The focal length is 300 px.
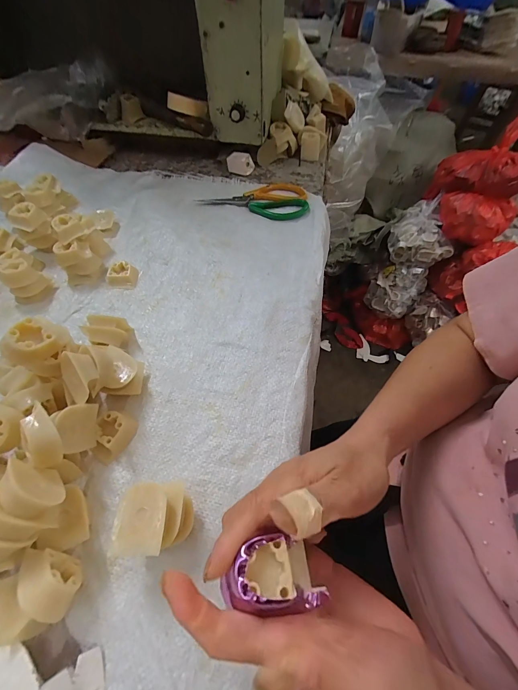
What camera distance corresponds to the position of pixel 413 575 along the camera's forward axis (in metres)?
0.270

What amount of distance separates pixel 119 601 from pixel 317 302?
14.12 inches

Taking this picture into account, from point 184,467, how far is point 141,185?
1.723 feet

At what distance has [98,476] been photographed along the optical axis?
0.273 meters

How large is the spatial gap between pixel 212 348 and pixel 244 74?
1.589ft

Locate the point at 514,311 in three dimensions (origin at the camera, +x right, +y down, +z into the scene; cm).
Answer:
(20.3, -2.6, 23.7)

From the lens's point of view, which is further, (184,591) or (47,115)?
(47,115)

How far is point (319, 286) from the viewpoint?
41.8 centimetres

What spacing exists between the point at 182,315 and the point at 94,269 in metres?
0.150

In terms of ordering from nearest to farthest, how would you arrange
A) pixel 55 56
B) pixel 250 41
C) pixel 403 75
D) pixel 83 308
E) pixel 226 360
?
pixel 226 360
pixel 83 308
pixel 250 41
pixel 55 56
pixel 403 75

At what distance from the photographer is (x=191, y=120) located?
0.566m

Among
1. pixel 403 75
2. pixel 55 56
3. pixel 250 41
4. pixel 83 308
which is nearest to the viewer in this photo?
pixel 83 308

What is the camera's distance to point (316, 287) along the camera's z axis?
41.5cm

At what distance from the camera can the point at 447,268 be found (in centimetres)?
108.1

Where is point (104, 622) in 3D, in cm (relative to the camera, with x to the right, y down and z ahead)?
(-11.2, 20.1, 21.6)

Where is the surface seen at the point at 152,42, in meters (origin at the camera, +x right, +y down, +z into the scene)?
(-0.204, -0.579, 0.570)

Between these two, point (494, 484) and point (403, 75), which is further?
point (403, 75)

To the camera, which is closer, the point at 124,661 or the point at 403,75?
the point at 124,661

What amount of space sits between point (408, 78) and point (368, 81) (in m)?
0.322

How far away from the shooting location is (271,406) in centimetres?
31.2

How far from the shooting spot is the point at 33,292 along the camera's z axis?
38.5cm

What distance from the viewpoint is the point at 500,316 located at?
249 millimetres

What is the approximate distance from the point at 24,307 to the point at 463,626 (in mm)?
549
